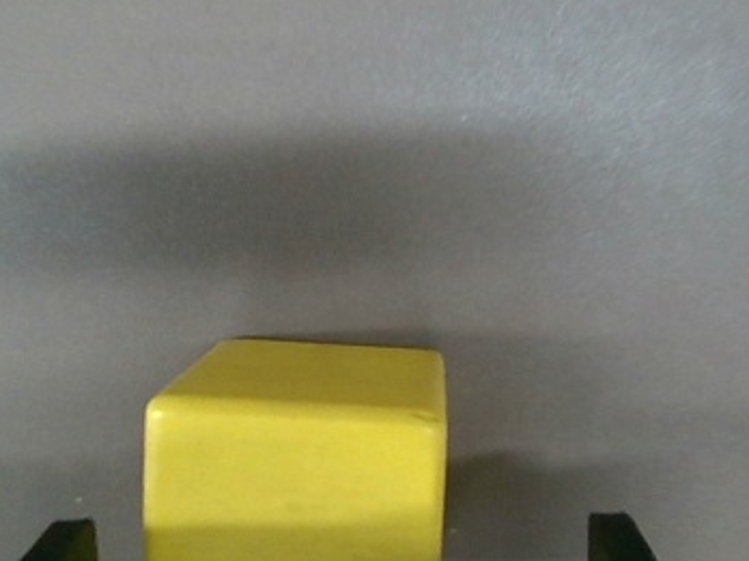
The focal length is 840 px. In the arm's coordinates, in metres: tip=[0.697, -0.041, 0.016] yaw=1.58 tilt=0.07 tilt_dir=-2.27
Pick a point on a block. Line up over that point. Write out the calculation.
Block: at (298, 536)
Where the gripper would land: (344, 531)
Error right in the picture: about -0.004 m
Error up in the picture: about 0.010 m
Picture right, in the arm's axes = (cos(yaw), sin(yaw)) = (cos(1.58), sin(1.58)) = (-0.009, 1.000)
Picture up, in the arm's axes = (-sin(yaw), cos(yaw)) = (-1.000, -0.009)
Move = error right * picture right + error up * picture up = -0.004 * (-0.009, 1.000) + 0.010 * (-1.000, -0.009) = (-0.010, -0.004) m
Target = tip + move = (0.697, -0.041) + (-0.010, -0.004) = (0.687, -0.045) m
Length of the move = sqrt((-0.010)^2 + (-0.004)^2) = 0.011 m
Lined up before moving (within 0.02 m)? 0.011 < 0.02, so yes
